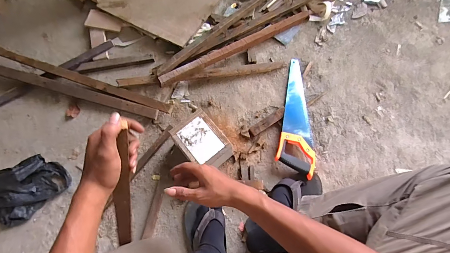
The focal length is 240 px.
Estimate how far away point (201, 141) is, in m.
0.699
